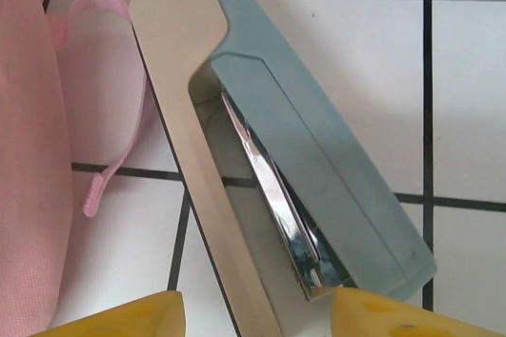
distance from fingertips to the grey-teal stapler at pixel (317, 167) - 2.1 in
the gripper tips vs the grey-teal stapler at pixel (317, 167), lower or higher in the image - lower
